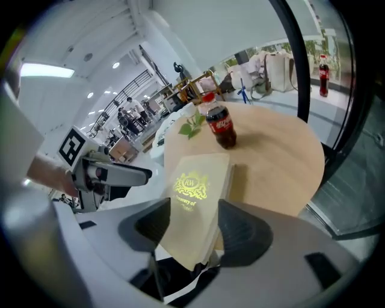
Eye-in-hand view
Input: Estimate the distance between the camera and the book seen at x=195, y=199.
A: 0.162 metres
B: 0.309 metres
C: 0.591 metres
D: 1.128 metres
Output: A
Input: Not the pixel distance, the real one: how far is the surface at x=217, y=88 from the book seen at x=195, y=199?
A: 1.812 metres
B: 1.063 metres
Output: B
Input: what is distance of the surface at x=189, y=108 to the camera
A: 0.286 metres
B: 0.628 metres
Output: B
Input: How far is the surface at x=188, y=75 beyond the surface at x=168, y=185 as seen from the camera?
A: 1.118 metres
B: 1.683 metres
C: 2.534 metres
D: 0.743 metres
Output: A
